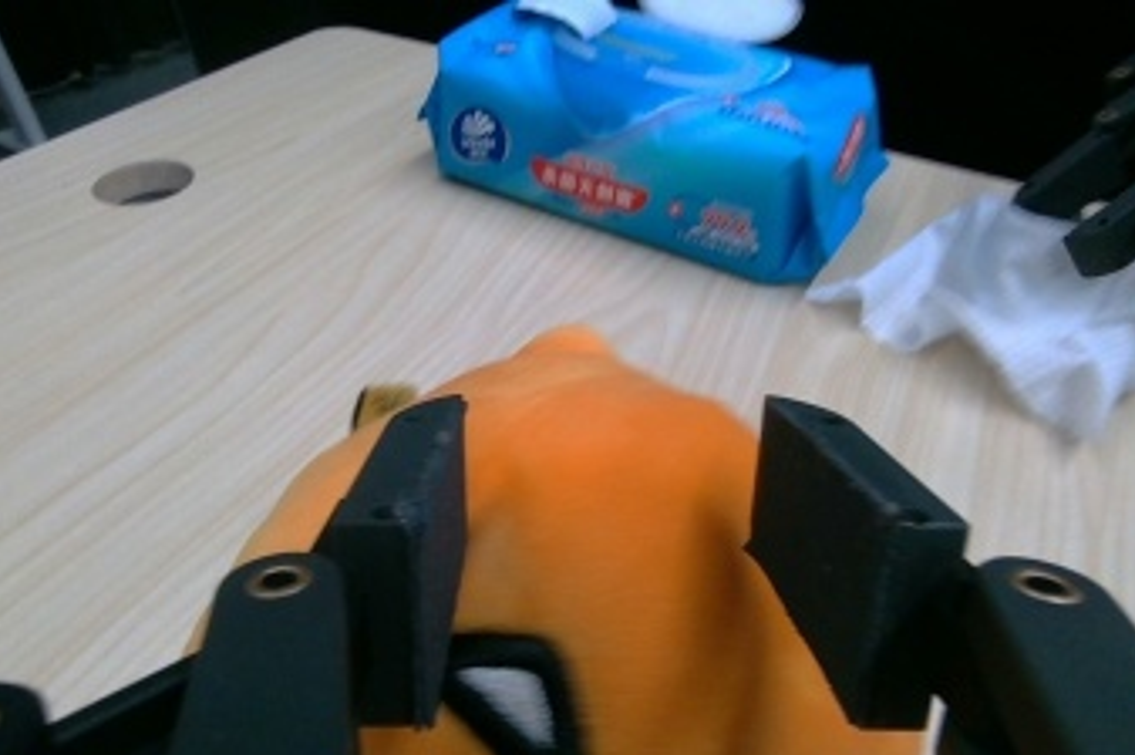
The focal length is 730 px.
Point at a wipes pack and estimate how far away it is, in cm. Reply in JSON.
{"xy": [688, 139], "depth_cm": 30.9}
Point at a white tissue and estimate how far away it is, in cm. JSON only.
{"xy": [1072, 331], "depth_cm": 28.3}
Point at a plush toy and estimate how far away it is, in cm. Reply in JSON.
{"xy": [611, 463], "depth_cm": 12.7}
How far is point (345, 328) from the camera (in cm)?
30.1
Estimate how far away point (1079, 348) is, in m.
0.27
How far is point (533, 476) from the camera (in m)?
0.12
